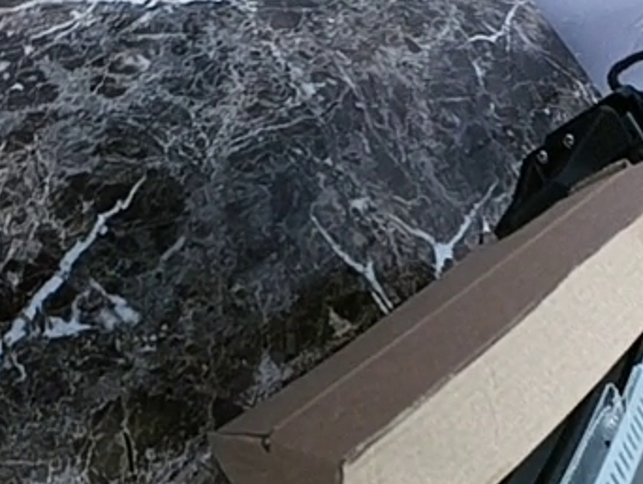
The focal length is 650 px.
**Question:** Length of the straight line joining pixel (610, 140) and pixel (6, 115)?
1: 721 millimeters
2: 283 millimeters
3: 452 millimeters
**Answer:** 2

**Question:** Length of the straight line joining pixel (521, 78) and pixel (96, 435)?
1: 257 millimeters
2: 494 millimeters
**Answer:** 2

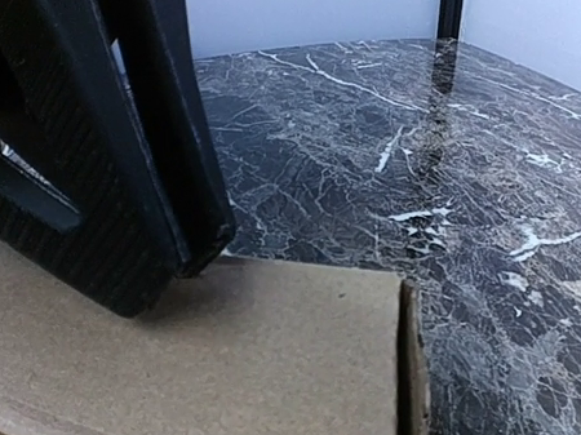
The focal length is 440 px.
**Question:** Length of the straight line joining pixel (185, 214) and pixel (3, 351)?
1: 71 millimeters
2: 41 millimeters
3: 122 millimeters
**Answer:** 2

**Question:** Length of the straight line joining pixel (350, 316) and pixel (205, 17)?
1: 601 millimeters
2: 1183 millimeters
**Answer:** 1

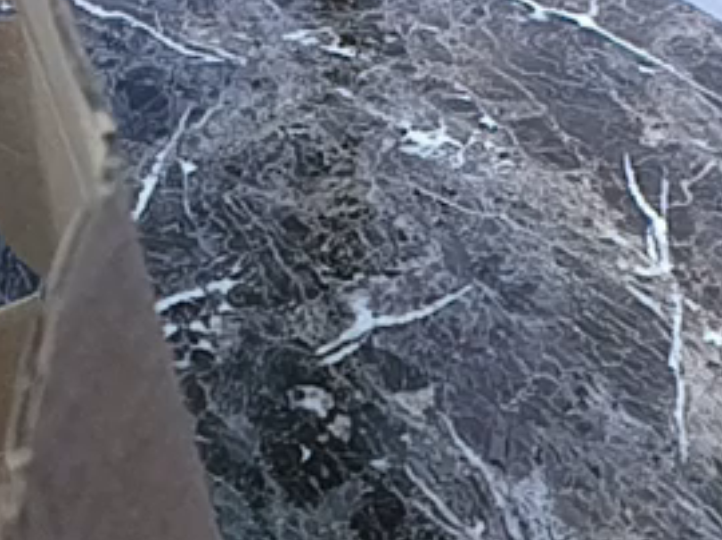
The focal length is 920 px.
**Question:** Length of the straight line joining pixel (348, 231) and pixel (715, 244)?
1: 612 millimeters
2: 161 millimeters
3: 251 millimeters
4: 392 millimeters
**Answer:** 2

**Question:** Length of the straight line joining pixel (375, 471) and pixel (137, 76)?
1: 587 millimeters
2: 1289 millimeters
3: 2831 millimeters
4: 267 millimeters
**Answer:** 4

